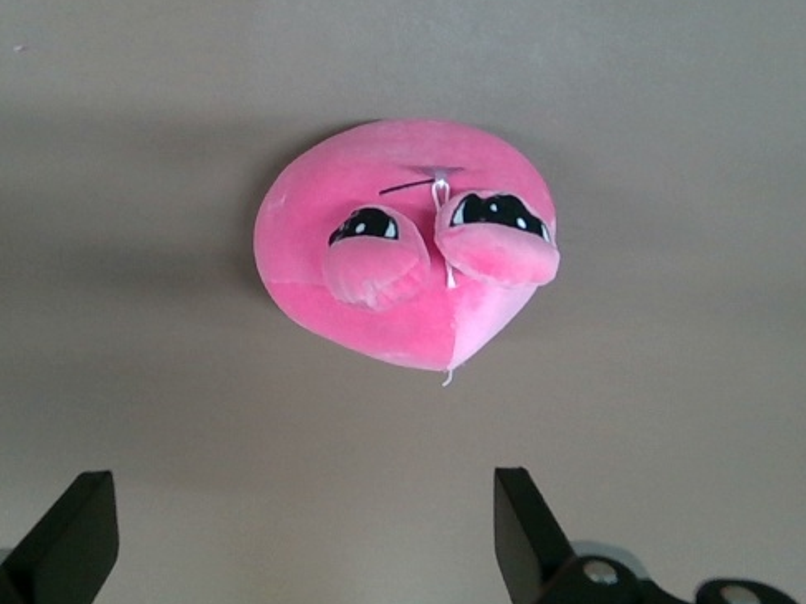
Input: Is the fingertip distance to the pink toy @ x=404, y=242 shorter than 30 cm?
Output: yes
